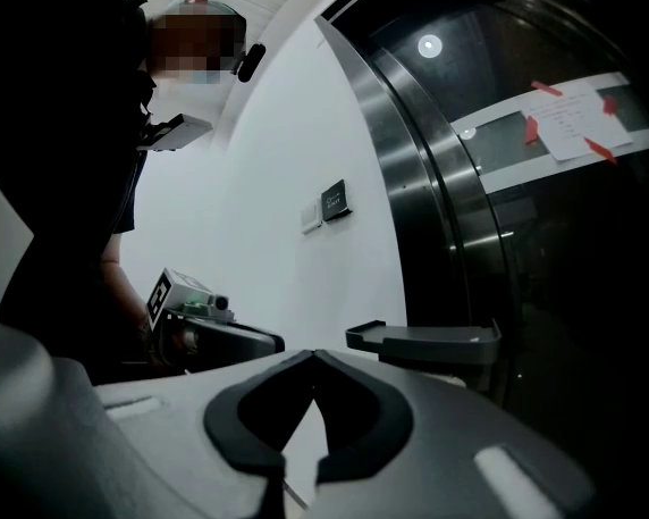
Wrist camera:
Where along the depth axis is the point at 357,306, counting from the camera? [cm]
34.9 cm.
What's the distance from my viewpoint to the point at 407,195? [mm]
251 mm.
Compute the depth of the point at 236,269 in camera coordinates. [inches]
34.7 in.
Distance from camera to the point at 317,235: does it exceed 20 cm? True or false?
True.
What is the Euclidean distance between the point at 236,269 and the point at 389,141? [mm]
902 mm.
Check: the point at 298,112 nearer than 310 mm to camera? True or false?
False.
